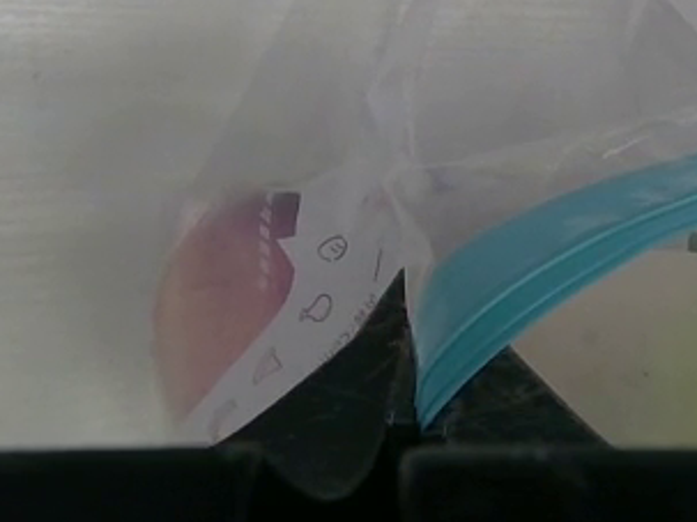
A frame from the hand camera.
[request] What's the camera's distance to the point at 192,203?
(1) 27.9cm
(2) 46.9cm
[reply] 1
[request] closer one? the point at 295,461 / the point at 26,217
(1) the point at 295,461
(2) the point at 26,217
[reply] 1
[request] How far off is the point at 33,332 from whoever took this picture?
(1) 3.6cm
(2) 14.1cm
(3) 27.6cm
(4) 7.2cm
[reply] 3
[request] Depth reading at the point at 72,47?
(1) 96.8cm
(2) 50.4cm
(3) 26.3cm
(4) 185.7cm
[reply] 3
[request] How far is the point at 576,79 from where the picture was taken?
(1) 6.9cm
(2) 14.4cm
(3) 30.1cm
[reply] 3
